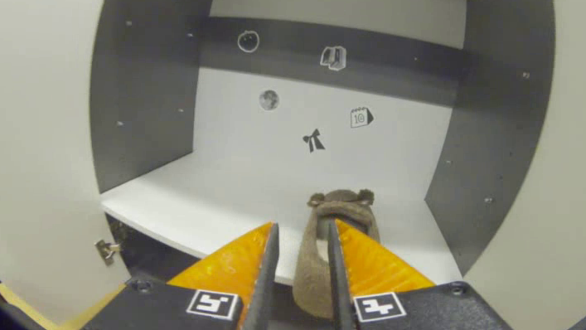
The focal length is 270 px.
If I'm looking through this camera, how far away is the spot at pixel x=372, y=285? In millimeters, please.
93 mm

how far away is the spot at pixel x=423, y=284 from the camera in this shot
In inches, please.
3.4 in

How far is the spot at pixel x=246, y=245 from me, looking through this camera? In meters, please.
0.129 m

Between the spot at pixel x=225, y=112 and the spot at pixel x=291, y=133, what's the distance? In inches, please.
5.5 in

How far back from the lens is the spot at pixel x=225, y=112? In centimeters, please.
50.0 cm

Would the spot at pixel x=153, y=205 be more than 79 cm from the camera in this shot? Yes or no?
no

